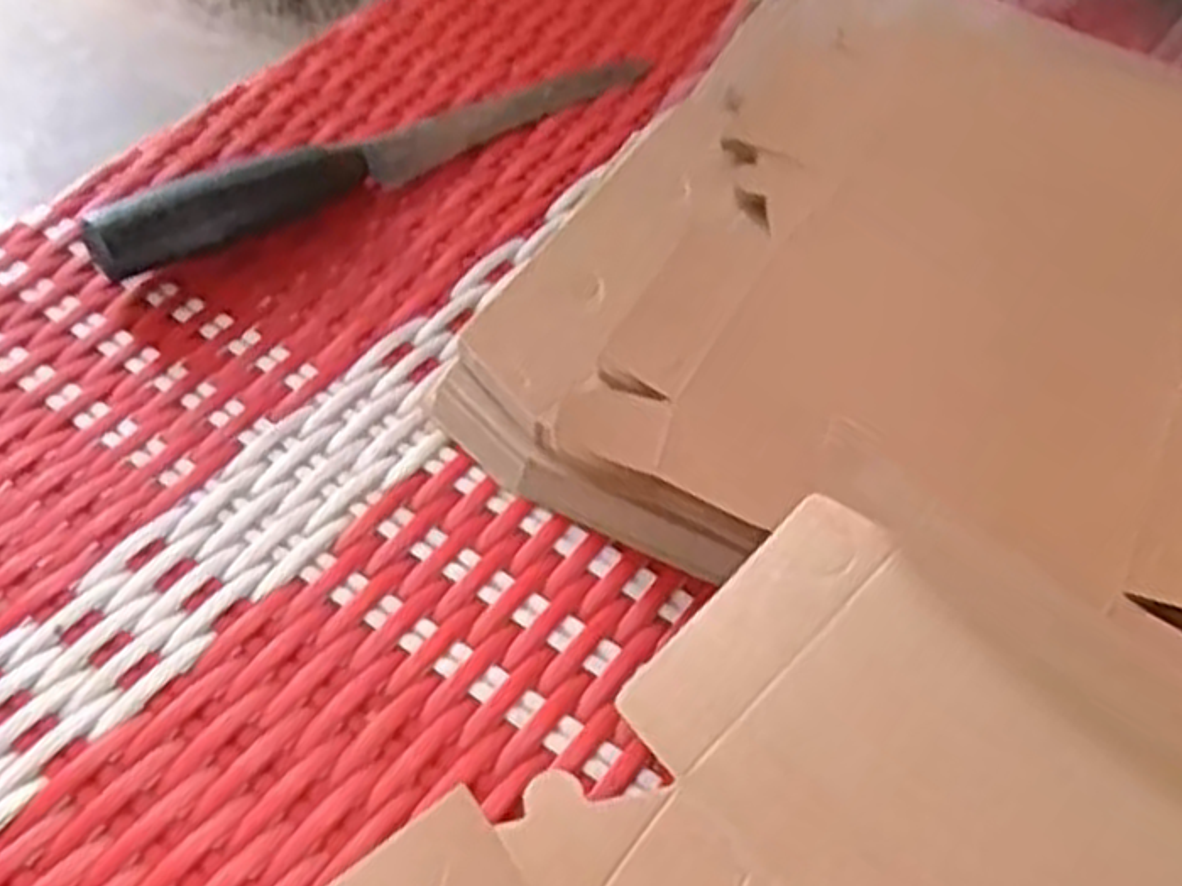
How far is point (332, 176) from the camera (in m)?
0.471
